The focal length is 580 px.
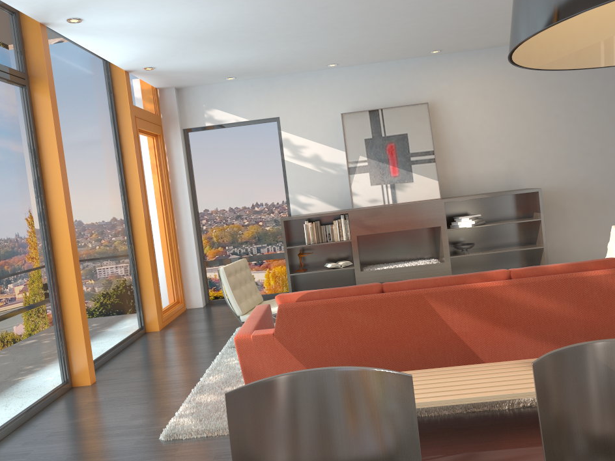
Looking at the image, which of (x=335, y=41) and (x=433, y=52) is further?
(x=433, y=52)

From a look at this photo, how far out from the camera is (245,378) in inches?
141

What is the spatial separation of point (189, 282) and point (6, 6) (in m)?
4.51

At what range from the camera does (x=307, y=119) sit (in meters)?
8.18

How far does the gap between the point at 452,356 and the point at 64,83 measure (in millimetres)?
4480

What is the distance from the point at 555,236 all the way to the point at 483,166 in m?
1.41

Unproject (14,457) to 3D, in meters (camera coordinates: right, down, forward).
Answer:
(-1.86, 1.44, 3.68)

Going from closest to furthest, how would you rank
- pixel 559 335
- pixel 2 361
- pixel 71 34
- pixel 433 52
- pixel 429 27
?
1. pixel 559 335
2. pixel 2 361
3. pixel 71 34
4. pixel 429 27
5. pixel 433 52

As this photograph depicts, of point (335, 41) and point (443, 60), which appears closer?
point (335, 41)

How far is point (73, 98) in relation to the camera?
19.1 feet

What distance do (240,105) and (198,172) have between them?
1.14m

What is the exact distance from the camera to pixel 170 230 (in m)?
8.08

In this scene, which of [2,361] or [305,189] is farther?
[305,189]

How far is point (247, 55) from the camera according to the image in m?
6.82

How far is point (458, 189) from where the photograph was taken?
8.14m

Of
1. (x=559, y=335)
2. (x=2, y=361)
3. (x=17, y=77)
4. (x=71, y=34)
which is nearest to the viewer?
(x=559, y=335)

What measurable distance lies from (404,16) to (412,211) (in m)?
2.53

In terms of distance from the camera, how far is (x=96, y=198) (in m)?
6.08

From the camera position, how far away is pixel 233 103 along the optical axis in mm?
8215

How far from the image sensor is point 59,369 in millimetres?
4951

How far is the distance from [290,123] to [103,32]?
10.9ft

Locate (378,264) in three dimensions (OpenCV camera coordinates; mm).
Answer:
(937, 441, 7598)

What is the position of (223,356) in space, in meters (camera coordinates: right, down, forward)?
(-0.78, 1.17, 5.37)
